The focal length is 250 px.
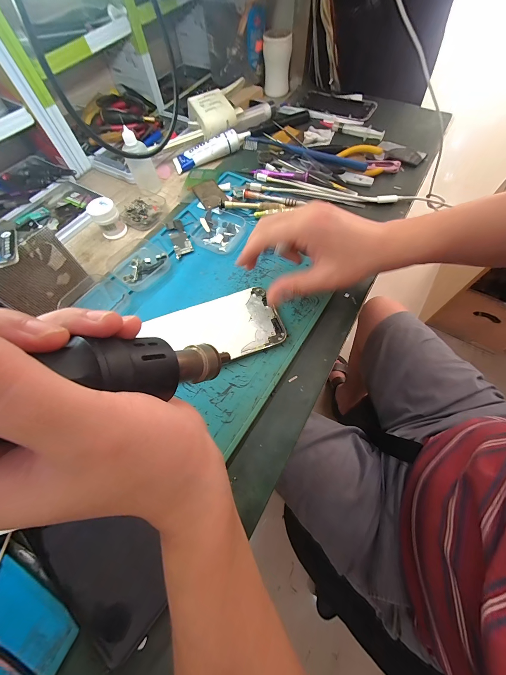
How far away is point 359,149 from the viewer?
0.40m

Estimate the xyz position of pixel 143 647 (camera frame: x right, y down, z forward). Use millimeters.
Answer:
(-74, 210, 172)

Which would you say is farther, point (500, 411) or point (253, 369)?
point (500, 411)

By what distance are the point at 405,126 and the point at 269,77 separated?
0.948 ft

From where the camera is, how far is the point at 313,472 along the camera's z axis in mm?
393

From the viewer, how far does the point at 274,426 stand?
0.773 feet

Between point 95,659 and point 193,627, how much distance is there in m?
0.11

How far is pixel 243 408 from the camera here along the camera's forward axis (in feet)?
0.80

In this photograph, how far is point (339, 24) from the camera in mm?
474

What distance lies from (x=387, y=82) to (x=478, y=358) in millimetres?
1023

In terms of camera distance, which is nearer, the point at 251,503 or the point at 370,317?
the point at 251,503

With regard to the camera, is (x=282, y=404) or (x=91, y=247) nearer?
(x=282, y=404)

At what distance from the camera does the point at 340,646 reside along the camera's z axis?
0.70m

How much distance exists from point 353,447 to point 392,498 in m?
0.09

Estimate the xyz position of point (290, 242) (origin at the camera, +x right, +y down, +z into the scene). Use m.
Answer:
(0.034, -0.086, 0.230)

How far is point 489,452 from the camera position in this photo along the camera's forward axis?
0.938ft

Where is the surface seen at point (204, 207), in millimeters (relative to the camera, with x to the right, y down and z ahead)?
(-70, -189, 371)

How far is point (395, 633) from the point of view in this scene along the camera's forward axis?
34.3 centimetres

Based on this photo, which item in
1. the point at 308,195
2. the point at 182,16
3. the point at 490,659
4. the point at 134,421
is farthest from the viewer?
the point at 182,16

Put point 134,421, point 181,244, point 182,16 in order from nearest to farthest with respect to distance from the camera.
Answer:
point 134,421 < point 181,244 < point 182,16

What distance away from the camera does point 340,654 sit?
687 mm

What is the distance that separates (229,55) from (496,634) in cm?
82.0

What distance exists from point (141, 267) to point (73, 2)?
0.47 metres
